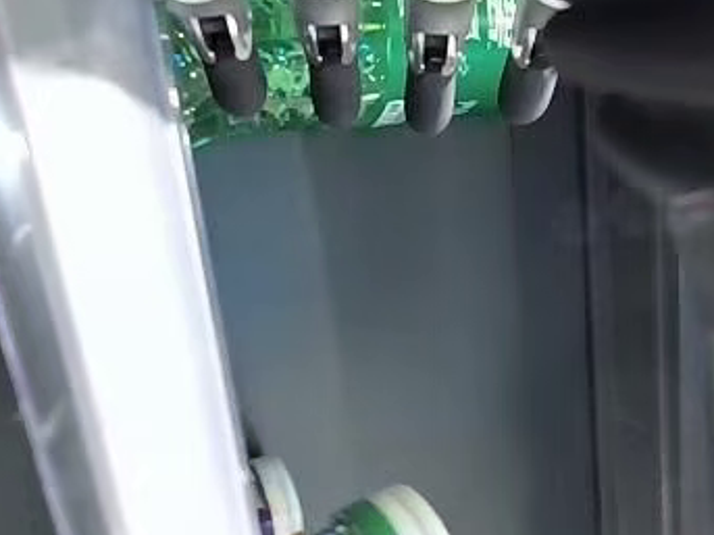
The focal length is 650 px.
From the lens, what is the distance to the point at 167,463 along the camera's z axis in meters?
0.158

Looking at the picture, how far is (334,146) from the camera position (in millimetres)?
402

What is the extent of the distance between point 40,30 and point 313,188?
0.881 feet

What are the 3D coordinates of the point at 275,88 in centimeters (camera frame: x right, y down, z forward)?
(-2.6, -5.9, 21.8)

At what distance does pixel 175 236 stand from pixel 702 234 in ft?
0.447

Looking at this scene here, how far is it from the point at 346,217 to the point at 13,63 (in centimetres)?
28.8

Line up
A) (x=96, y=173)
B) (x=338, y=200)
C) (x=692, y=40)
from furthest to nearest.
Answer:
(x=338, y=200)
(x=96, y=173)
(x=692, y=40)

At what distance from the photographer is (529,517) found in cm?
51.9

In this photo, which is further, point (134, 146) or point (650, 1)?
point (134, 146)

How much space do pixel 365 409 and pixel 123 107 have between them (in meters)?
0.322

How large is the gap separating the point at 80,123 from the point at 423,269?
0.318m

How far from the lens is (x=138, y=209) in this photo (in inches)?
6.09

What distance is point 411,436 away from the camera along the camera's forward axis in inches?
18.06

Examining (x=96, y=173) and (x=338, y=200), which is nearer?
(x=96, y=173)

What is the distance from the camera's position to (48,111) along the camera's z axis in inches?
5.40

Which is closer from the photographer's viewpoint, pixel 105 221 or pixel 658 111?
pixel 658 111

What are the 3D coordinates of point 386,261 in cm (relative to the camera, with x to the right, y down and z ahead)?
(2.0, -0.4, 42.9)

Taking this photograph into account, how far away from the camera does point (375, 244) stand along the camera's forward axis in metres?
0.424

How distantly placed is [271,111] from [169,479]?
0.126 m

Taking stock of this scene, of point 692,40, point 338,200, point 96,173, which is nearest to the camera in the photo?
point 692,40

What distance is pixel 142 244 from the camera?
156 millimetres

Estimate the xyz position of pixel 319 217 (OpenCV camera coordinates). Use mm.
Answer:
(-22, -31, 405)

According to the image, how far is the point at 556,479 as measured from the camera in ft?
1.719
